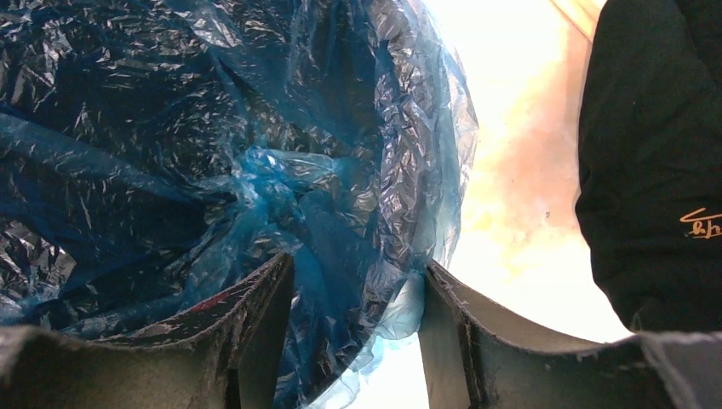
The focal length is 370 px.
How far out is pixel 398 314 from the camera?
0.12m

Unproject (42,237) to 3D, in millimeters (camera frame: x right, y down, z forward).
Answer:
(-153, 14, 174)

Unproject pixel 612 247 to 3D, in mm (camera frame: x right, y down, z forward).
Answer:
(198, 32, 287)

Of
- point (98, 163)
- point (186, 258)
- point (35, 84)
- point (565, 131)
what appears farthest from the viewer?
point (565, 131)

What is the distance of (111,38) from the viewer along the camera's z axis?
0.20m

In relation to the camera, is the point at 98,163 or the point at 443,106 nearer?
the point at 443,106

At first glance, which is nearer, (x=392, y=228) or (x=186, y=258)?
(x=392, y=228)

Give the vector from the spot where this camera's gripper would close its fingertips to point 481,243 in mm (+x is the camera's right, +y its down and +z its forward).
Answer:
(120, 14, 206)

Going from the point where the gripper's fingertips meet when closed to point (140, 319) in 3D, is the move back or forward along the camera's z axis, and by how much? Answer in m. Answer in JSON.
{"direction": "forward", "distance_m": 0.054}

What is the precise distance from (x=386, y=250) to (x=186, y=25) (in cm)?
18.2

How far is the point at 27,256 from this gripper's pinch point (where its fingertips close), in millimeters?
149

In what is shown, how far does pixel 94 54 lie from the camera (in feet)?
0.66

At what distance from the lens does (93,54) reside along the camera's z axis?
20.0 cm

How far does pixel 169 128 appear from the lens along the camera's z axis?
267 millimetres

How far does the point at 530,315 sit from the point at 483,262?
0.07 m

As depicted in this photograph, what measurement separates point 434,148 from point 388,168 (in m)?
0.01

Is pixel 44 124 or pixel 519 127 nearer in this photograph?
pixel 44 124

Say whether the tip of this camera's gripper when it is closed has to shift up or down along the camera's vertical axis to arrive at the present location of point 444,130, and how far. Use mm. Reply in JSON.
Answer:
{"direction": "up", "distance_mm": 43}

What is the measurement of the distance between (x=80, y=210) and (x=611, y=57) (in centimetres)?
39.0

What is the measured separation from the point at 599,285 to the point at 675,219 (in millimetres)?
87

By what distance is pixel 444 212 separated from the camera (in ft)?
0.39

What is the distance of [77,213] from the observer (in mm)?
206

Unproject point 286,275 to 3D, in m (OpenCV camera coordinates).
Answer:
(-0.026, 0.024, 0.128)

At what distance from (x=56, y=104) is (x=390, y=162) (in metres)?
0.20

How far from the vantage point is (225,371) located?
7.1 centimetres

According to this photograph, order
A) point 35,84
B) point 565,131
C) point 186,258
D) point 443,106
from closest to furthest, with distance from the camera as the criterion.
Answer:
point 443,106 < point 35,84 < point 186,258 < point 565,131

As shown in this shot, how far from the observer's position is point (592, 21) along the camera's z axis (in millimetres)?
312
